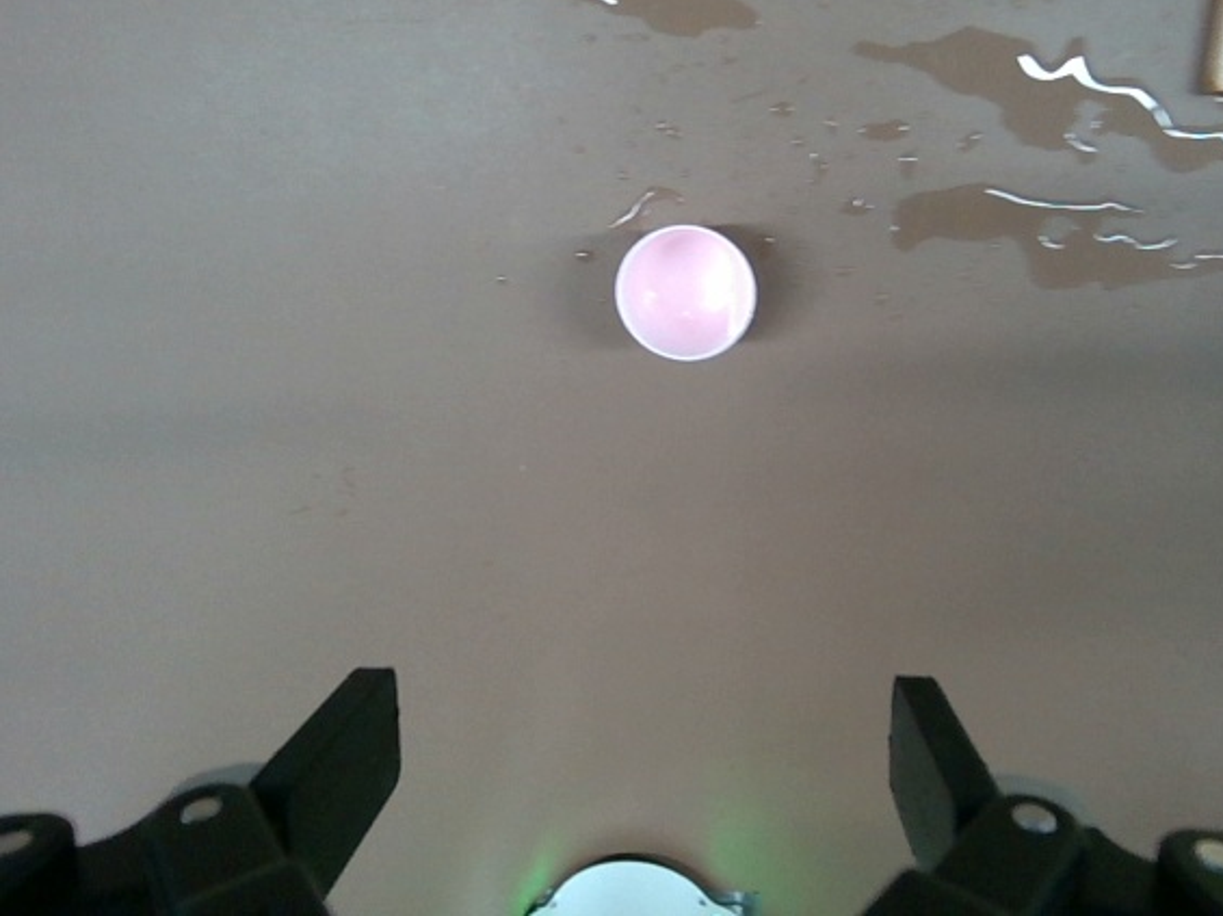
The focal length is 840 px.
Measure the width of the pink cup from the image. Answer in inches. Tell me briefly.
About 3.2 inches.
